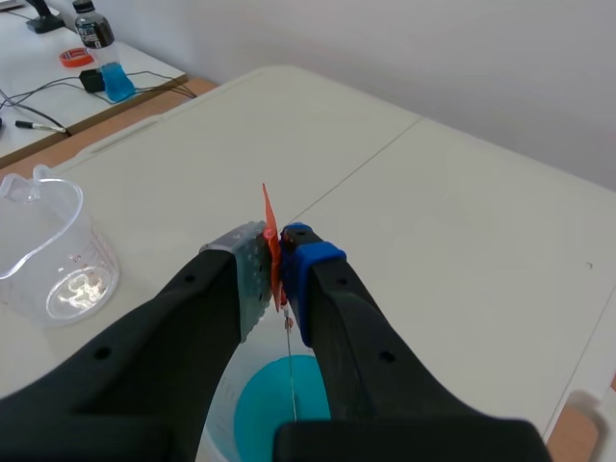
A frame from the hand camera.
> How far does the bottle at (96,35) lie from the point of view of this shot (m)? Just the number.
0.826
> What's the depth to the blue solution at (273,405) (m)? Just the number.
0.238
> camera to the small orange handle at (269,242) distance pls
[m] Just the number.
0.121
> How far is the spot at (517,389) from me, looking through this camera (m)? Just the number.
0.262
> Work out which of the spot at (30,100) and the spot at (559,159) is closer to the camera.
spot at (559,159)
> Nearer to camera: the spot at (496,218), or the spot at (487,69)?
spot at (496,218)
